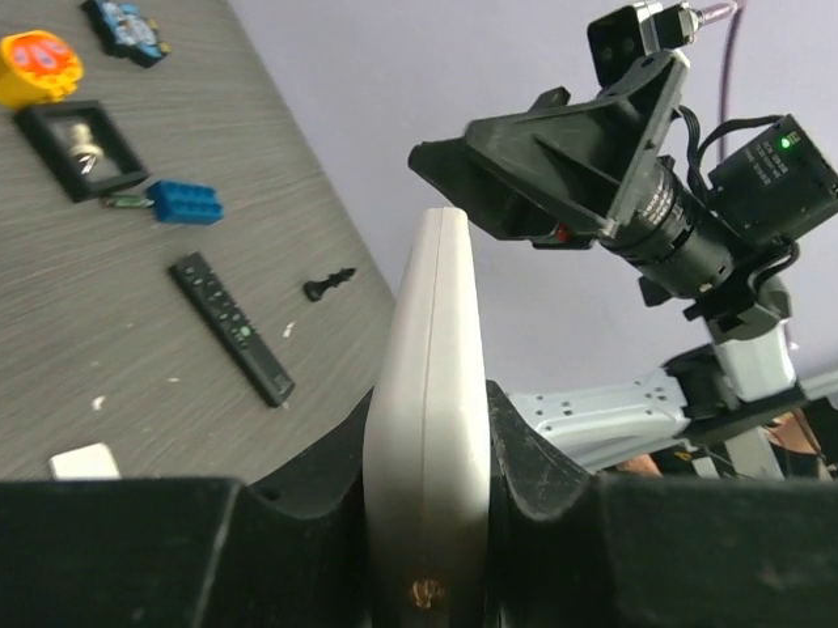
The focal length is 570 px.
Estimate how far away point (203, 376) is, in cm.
45.6
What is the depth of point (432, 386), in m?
0.082
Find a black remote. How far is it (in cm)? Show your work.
Pixel: (195, 278)
Edges: (182, 259), (284, 400)
Size in pixels = sqrt((284 - 182)^2 + (400 - 259)^2) = 174 px
Real size: about 15.0 cm
Distance = focal length * real size / size in pixels = 570 * 15.0 / 174 = 49.1 cm
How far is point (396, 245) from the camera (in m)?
0.856
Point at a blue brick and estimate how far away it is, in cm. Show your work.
Pixel: (187, 206)
Edges: (151, 200), (221, 204)
Size in pixels = sqrt((221 - 151)^2 + (204 - 200)^2) = 70 px
Real size: about 6.2 cm
Distance = focal length * real size / size in pixels = 570 * 6.2 / 70 = 50.5 cm
